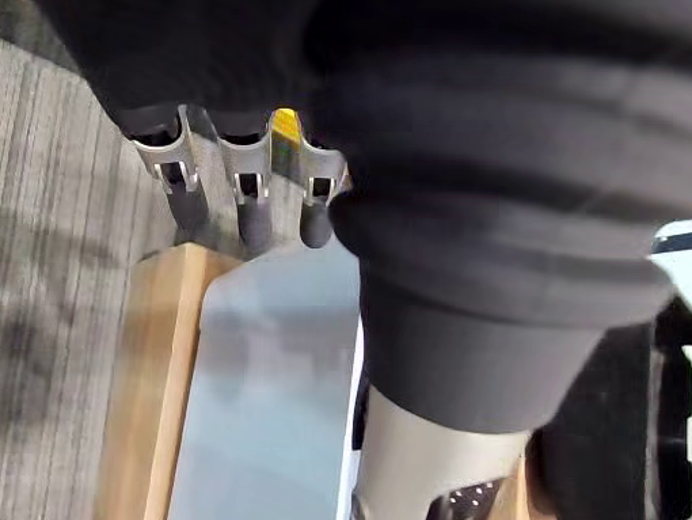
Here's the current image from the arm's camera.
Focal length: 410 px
range to the bin wall at (x=259, y=421) (mm) ... 353
lens-to-spot at pixel (x=244, y=144) distance (mm) ... 139
lens-to-spot at pixel (x=475, y=383) distance (mm) ... 66
closest to lens, the spot at pixel (x=676, y=42) or the spot at pixel (x=314, y=329) ... spot at pixel (x=676, y=42)
the bin wall at (x=259, y=421) ↔ the spot at pixel (x=676, y=42) distance (mm) ... 368
range to the spot at pixel (x=373, y=175) (mm) ... 63
